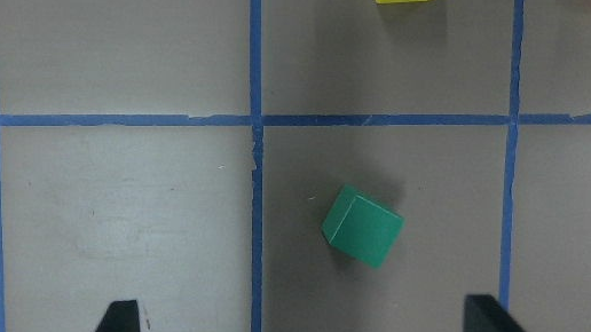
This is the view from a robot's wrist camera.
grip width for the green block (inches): 2.4
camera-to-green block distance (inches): 17.8
